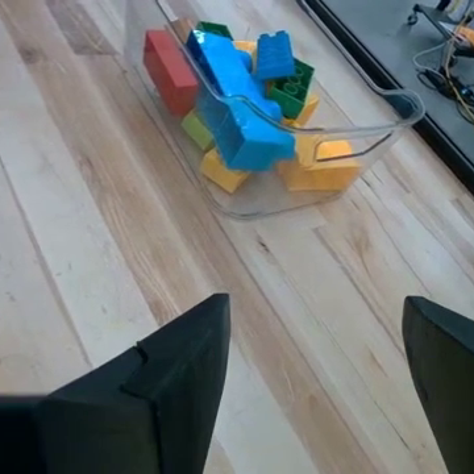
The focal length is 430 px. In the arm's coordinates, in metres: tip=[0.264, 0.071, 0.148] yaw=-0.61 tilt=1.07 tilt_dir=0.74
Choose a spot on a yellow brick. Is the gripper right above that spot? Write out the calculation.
Yellow brick: at (229, 178)
Where the gripper would land: (183, 451)
Error right in the picture ≈ 0.006 m
Error up in the picture ≈ 0.197 m
Picture right, in the arm's axes = (cos(yaw), sin(yaw)) = (cos(-0.61), sin(-0.61)) = (0.820, -0.573)
Picture up, in the arm's axes = (-sin(yaw), cos(yaw)) = (0.573, 0.820)
Move = error right · picture right + error up · picture up = 0.006 · (0.820, -0.573) + 0.197 · (0.573, 0.820) = (0.118, 0.158) m
Target = tip + move = (0.264, 0.071) + (0.118, 0.158) = (0.382, 0.229) m
Length of the move = √(0.118² + 0.158²) = 0.197 m
Lined up (within 0.02 m)? 0.197 ≥ 0.02, so no
